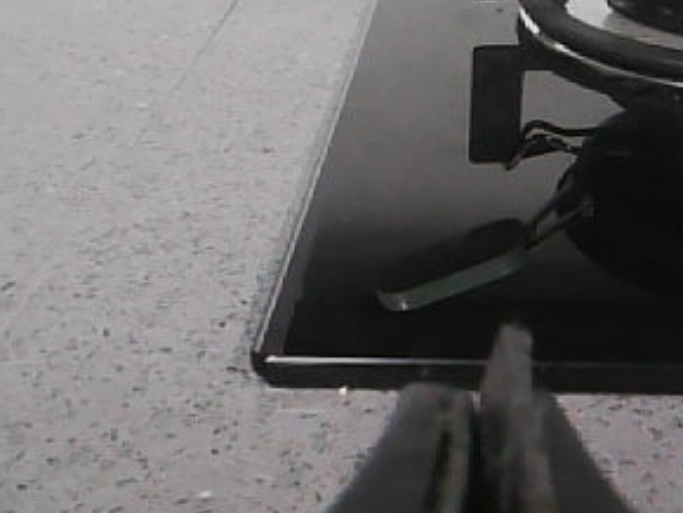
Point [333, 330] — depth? 10.3 in
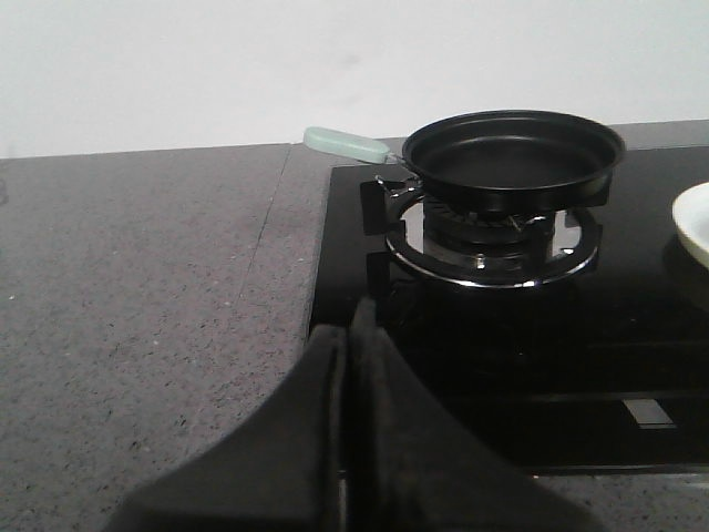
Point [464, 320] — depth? 14.9 in
